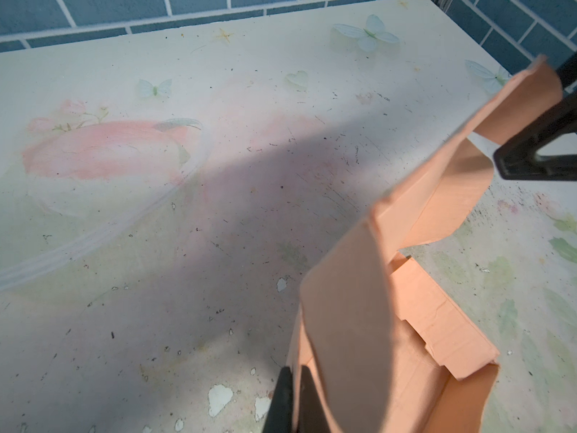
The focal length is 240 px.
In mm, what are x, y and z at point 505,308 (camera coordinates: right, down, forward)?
(232, 92, 248)

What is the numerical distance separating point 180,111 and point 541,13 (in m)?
0.652

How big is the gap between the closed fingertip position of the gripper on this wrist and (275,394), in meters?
0.016

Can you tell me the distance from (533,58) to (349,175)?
503 mm

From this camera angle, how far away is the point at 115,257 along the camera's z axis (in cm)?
23.0

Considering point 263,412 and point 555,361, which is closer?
point 263,412

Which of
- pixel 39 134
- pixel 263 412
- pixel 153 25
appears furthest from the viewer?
pixel 153 25

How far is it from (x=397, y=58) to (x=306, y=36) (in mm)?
161

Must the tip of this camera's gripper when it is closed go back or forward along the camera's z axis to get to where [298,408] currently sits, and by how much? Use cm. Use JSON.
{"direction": "back", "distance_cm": 2.2}

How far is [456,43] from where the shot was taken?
1.584 feet

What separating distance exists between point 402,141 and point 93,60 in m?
0.430

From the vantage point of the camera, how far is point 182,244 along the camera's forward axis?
0.243m

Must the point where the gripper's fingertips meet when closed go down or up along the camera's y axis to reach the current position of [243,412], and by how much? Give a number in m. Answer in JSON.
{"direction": "down", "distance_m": 0.088}

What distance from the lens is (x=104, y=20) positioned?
0.368 meters

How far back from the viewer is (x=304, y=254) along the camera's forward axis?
0.251 meters

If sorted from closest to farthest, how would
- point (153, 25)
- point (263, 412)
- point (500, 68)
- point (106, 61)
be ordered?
point (263, 412) < point (106, 61) < point (153, 25) < point (500, 68)

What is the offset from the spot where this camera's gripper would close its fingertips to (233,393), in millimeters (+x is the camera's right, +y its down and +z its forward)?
(-46, 77, 100)

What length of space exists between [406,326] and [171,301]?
0.213 metres

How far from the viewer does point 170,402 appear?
0.599ft

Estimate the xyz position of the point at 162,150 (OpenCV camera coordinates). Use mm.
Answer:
(-147, -70, 292)

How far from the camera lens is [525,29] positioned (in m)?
0.488

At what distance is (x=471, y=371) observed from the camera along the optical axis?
7.26 inches

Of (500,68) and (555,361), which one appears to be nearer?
(555,361)

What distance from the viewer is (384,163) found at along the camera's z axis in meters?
0.322

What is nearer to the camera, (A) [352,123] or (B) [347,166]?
(B) [347,166]

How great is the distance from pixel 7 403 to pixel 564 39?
33.73 inches

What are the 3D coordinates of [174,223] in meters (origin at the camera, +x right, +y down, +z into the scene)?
(-0.117, 0.008, 0.252)
